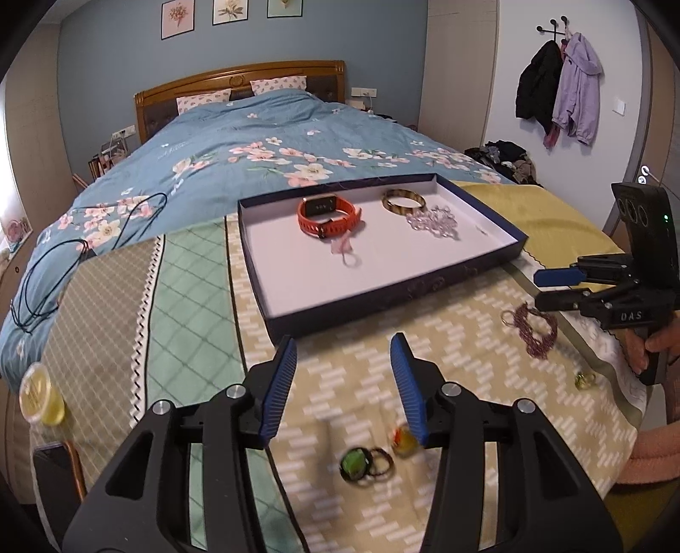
Kindly provide the distance between the spot at (516, 210) and the spot at (465, 169). I need it in cm. Roughly is fine. Reply in plain English.
approx 49cm
quick check: the spot at (465, 169) or the spot at (307, 440) closer to cam? Reply in plain English.
Going with the spot at (307, 440).
Quick one: depth of the spot at (193, 357) in cm? Roughly is fine. Reply in plain English.
Approximately 16cm.
Where along the depth axis is the spot at (162, 408), counting from the camera in cm? Roughly is fine. Reply in plain English.
About 6cm.
